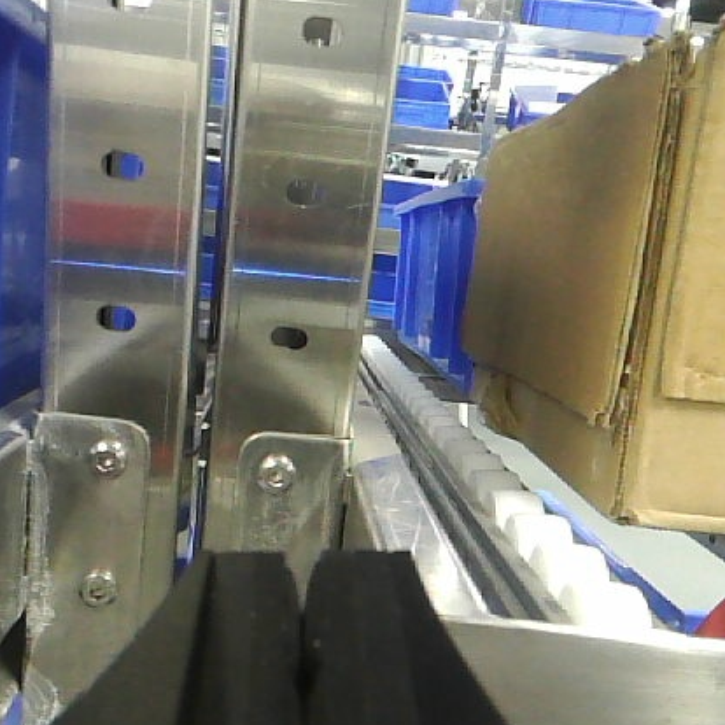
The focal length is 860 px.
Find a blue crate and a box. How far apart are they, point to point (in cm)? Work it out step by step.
Blue crate: at (436, 219), depth ≈ 80.7 cm
Box: at (666, 321), depth ≈ 33.6 cm
Difference in the image plane ≈ 11.8 cm
Depth difference = 80.7 - 33.6 = 47.1 cm
Distance = sqrt(difference in the image plane^2 + depth difference^2) = sqrt(11.8^2 + 47.1^2) = 48.6 cm
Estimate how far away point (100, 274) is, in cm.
26.5
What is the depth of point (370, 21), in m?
0.257
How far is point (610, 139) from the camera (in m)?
0.379
